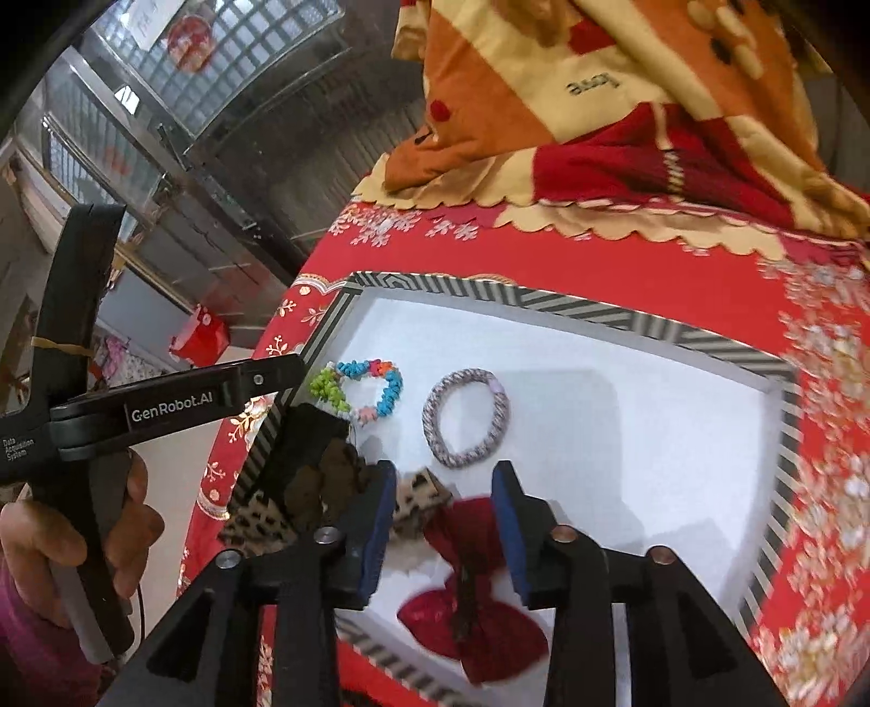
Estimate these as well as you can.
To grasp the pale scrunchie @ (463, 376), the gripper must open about 56 millimetres.
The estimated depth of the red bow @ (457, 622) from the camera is 142 millimetres.
